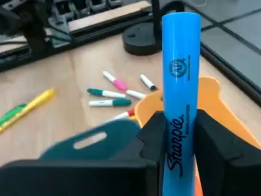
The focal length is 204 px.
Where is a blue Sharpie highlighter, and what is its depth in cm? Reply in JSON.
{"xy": [180, 83], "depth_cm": 8.7}
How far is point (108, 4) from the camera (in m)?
2.184
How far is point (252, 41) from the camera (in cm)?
214.3
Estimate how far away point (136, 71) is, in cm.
48.7
